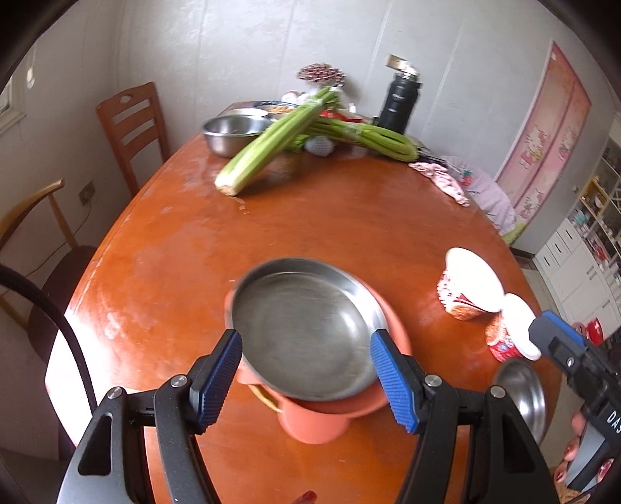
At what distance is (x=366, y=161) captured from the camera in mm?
552

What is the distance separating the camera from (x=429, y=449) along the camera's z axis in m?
0.044

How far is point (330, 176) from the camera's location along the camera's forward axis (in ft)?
1.498

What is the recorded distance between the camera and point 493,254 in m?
0.420

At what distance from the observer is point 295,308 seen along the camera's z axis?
0.216m

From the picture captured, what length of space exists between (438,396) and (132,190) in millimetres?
1125

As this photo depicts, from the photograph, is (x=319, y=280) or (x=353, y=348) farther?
(x=319, y=280)

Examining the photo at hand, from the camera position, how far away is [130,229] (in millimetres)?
277

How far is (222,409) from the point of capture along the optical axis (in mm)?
171

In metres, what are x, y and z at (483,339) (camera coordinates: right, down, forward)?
(0.254, 0.100, 0.266)

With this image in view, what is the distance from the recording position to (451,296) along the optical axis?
0.886 feet

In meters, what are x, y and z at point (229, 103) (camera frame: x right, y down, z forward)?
(-0.373, -0.791, 0.876)

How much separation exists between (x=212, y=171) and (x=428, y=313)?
439 millimetres

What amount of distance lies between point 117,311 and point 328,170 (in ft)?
1.500

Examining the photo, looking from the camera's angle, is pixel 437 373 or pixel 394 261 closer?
pixel 437 373

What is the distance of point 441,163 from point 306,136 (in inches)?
19.23

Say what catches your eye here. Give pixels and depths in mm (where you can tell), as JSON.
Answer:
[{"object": "pink cloth", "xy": [442, 178], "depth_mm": 555}, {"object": "orange plate", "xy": [314, 426], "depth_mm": 138}, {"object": "round wooden table", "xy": [349, 217], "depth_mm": 375}, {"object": "black flask", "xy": [399, 100], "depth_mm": 550}, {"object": "small steel bowl", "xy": [522, 391]}, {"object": "steel plate", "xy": [306, 325], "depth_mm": 207}]

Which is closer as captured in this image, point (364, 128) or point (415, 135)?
point (364, 128)
